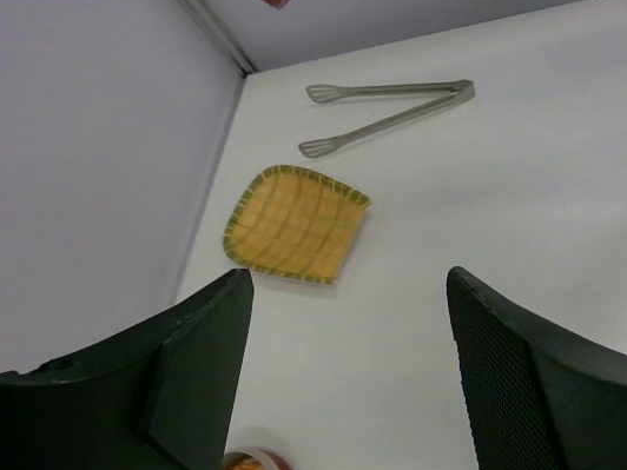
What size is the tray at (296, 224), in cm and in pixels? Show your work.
True span ≈ 16.3 cm
Edge pixels: (272, 275), (317, 172)
Span in pixels = √((317 - 272)² + (275 - 172)²) = 112 px
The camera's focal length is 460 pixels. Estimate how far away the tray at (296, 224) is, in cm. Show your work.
Distance = focal length · true span / span in pixels = 460 · 16.3 / 112 = 66.9 cm
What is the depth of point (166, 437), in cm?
8.4
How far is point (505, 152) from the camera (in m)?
0.595
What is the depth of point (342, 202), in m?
0.635
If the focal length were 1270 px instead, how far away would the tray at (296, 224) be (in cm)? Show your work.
Distance = focal length · true span / span in pixels = 1270 · 16.3 / 112 = 184.8 cm
